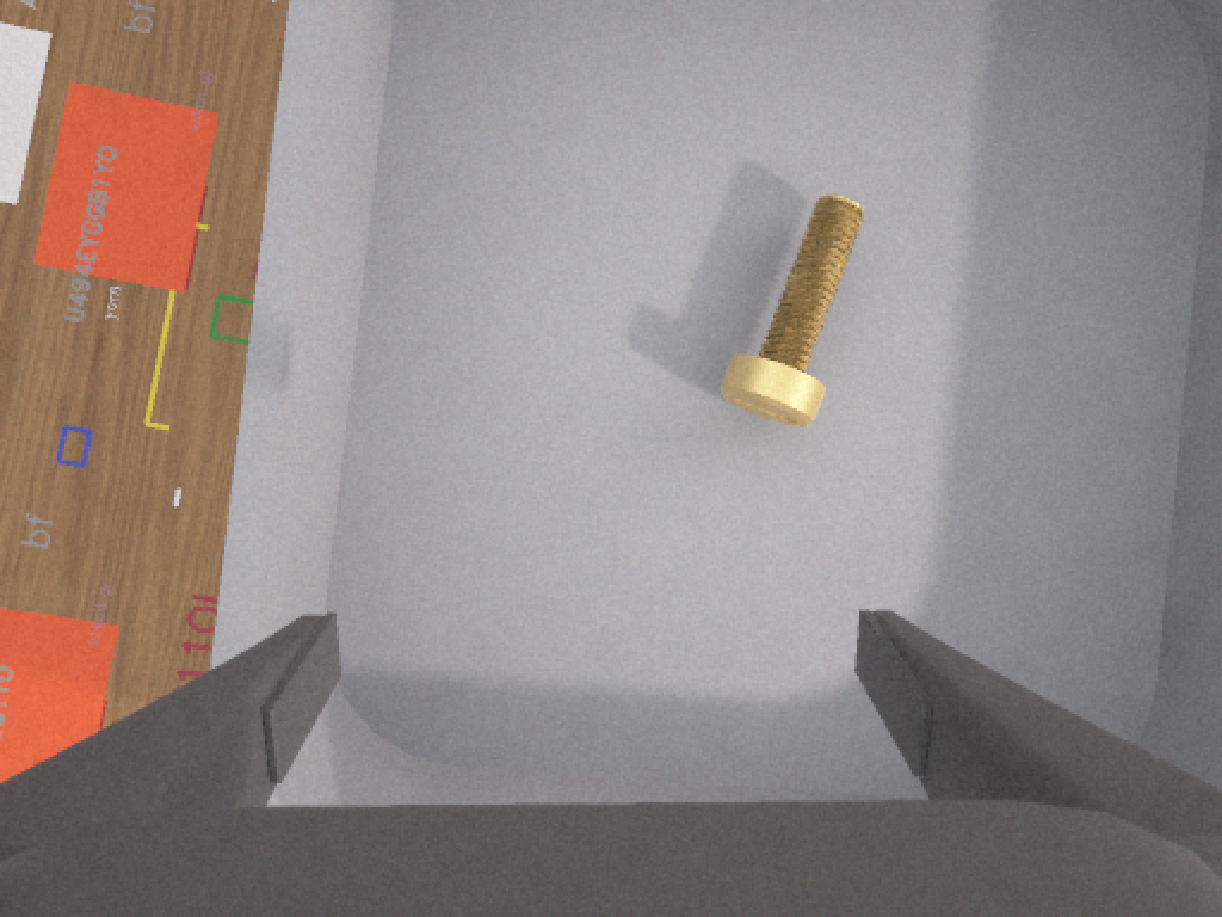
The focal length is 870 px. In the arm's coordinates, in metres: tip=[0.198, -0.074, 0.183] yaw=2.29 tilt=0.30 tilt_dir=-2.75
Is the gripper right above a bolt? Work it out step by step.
Bolt: pixel (798, 323)
Where the gripper would land: (555, 556)
Gap right in the image ≈ 0.072 m
Gap up in the image ≈ 0.071 m
Image right, in the arm's axes = (cos(yaw), sin(yaw)) = (cos(2.29), sin(2.29)) = (-0.659, 0.752)
Image up, in the arm's axes = (-sin(yaw), cos(yaw)) = (-0.752, -0.659)
Move = gap right * image right + gap up * image up = 0.072 * (-0.659, 0.752) + 0.071 * (-0.752, -0.659) = (-0.101, 0.007) m
Target = tip + move = (0.198, -0.074) + (-0.101, 0.007) = (0.097, -0.067) m
Length of the move = sqrt((-0.101)^2 + 0.007^2) = 0.101 m
Lined up (within 0.02 m)? 0.101 >= 0.02, so no
